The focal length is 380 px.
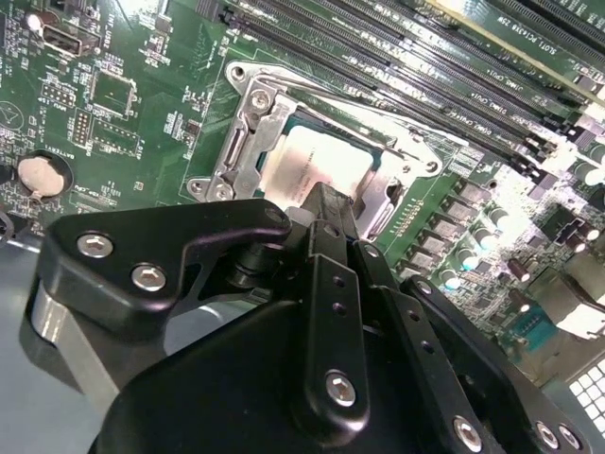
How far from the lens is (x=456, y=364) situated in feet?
0.346

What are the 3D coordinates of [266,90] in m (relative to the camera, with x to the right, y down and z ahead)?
(-0.014, -0.054, 0.151)

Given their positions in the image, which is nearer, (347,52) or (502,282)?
(347,52)

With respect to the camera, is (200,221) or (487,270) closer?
(200,221)

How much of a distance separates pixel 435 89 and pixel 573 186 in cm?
8.7

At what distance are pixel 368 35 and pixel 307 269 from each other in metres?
0.098

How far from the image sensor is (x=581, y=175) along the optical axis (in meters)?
0.169

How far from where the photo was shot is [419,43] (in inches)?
5.71

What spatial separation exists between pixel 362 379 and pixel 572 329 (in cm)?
17.1

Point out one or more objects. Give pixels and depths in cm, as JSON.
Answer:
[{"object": "cpu", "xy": [313, 156], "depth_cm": 16.2}, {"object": "motherboard socket", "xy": [247, 142], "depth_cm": 16.3}]

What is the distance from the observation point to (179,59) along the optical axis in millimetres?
151

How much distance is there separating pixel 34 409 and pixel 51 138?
179 mm

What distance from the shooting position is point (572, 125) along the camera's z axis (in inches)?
5.85

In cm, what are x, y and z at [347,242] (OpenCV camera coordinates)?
(1.7, 0.7, 13.4)

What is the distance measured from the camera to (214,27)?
0.475 ft

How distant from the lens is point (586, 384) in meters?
0.186

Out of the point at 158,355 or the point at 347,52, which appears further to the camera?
the point at 347,52

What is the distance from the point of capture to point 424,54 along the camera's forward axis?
147 mm
